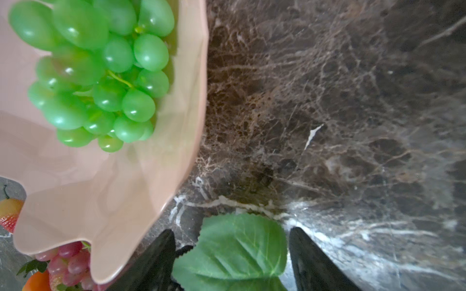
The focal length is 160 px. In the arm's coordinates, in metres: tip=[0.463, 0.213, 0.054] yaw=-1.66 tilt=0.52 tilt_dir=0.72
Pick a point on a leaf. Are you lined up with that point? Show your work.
Leaf: pixel (237, 259)
Spot straight below the gripper: (234, 231)
Error right in the image ≈ 0.002 m
Error up in the image ≈ -0.015 m
Image right, in the arm's axes = (cos(yaw), sin(yaw)) = (cos(-1.66), sin(-1.66)) = (-0.089, -0.996)
Image up, in the arm's axes = (-sin(yaw), cos(yaw)) = (0.996, -0.089)
Move = error right × image right + error up × image up = 0.002 × (-0.089, -0.996) + (-0.015) × (0.996, -0.089) = (-0.015, -0.001) m
Target = tip + move = (0.463, 0.213) + (-0.015, -0.001) = (0.448, 0.212) m
Length of the move = √((-0.015)² + (-0.001)²) = 0.015 m
Lined up (within 0.02 m)? 0.015 < 0.02, so yes
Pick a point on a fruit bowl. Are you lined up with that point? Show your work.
Fruit bowl: pixel (99, 196)
Spot straight below the gripper: (234, 231)
Error right in the image ≈ -0.129 m
Error up in the image ≈ 0.002 m
Image right, in the arm's axes = (cos(yaw), sin(yaw)) = (cos(-1.66), sin(-1.66)) = (-0.089, -0.996)
Image up, in the arm's axes = (-sin(yaw), cos(yaw)) = (0.996, -0.089)
Move = error right × image right + error up × image up = -0.129 × (-0.089, -0.996) + 0.002 × (0.996, -0.089) = (0.013, 0.128) m
Target = tip + move = (0.463, 0.213) + (0.013, 0.128) = (0.476, 0.341) m
Length of the move = √(0.013² + 0.128²) = 0.129 m
Lined up (within 0.02 m)? 0.129 ≥ 0.02, so no
